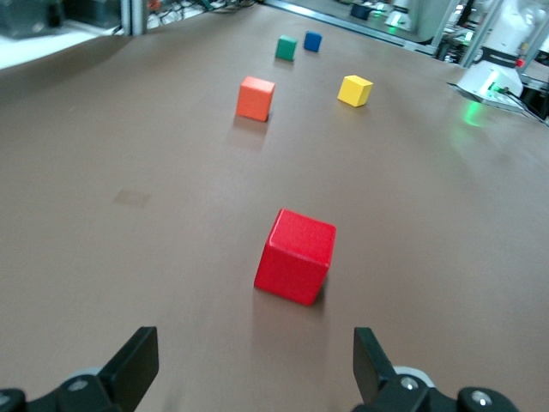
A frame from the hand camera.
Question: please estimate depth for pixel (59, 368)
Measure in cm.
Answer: 18.9

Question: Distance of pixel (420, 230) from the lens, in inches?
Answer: 15.6

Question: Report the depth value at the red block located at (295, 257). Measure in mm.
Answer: 242

